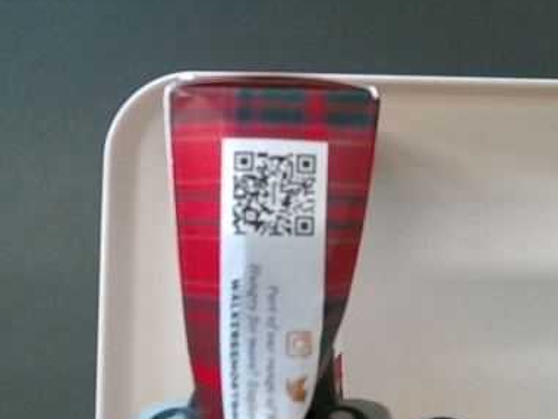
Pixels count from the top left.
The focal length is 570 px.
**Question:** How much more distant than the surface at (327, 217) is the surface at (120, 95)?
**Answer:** 14.0 centimeters.

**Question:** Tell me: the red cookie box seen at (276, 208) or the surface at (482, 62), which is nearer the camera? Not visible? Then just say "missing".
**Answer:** The red cookie box seen at (276, 208).

